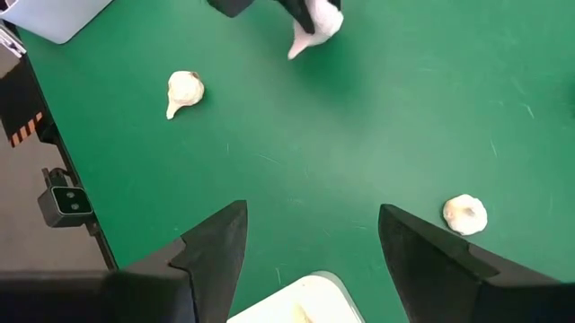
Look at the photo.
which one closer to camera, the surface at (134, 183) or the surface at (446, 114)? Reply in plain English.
The surface at (446, 114).

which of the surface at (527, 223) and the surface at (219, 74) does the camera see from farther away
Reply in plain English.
the surface at (219, 74)

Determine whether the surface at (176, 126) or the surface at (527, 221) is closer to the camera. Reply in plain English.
The nearer one is the surface at (527, 221).

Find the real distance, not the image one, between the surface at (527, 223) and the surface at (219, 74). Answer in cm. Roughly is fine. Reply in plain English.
Roughly 37 cm in a straight line.

